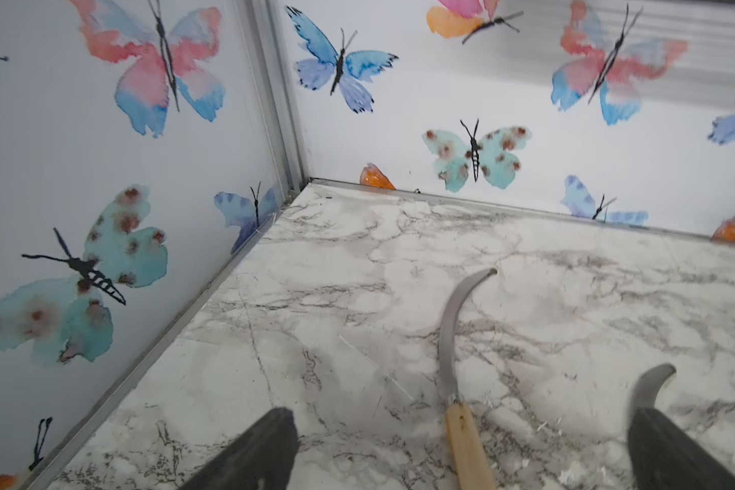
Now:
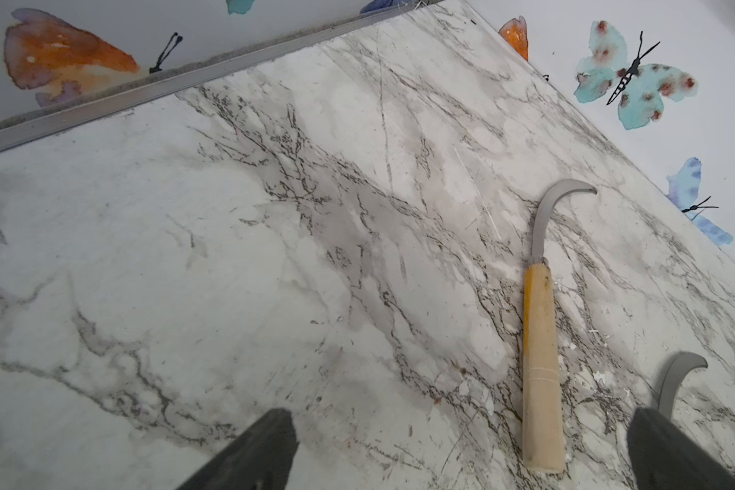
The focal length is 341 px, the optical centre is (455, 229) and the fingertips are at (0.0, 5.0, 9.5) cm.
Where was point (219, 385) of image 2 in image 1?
out of view
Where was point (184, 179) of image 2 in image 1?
out of view
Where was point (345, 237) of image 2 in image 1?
out of view
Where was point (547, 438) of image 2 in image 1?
out of view
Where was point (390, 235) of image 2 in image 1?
[294, 487]
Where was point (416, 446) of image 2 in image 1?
out of view
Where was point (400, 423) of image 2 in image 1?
out of view
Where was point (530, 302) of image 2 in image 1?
[455, 456]
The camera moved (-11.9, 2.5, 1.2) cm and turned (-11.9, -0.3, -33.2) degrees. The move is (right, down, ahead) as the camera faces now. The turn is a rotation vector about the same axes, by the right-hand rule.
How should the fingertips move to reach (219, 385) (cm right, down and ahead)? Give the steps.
In image 1: out of view, so can't triangulate
Estimated depth ≈ 15.8 cm
Right of the camera ≈ -11.0 cm
Down from the camera ≈ 6.8 cm
Offset = (right, down, depth) − fingertips = (-11.0, 6.8, 15.8) − (0.0, 5.0, 9.5) = (-11.0, 1.8, 6.3) cm
Between the fingers? no
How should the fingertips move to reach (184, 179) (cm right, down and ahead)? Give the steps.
In image 1: out of view, so can't triangulate
Estimated depth ≈ 19.3 cm
Right of the camera = (x − centre x) × depth / focal length = (184 − 455) × 19.3 / 341 = -15.3 cm
Down from the camera = (y − centre y) × depth / focal length = (179 − 229) × 19.3 / 341 = -2.8 cm
Offset = (right, down, depth) − fingertips = (-15.3, -2.8, 19.3) − (0.0, 5.0, 9.5) = (-15.3, -7.8, 9.8) cm
Between the fingers? no
